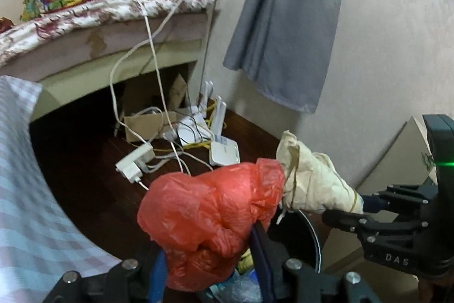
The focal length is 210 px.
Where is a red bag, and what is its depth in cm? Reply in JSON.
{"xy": [210, 212], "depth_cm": 11.0}
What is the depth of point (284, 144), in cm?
18.4
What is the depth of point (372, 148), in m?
0.52
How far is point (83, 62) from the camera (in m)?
0.41
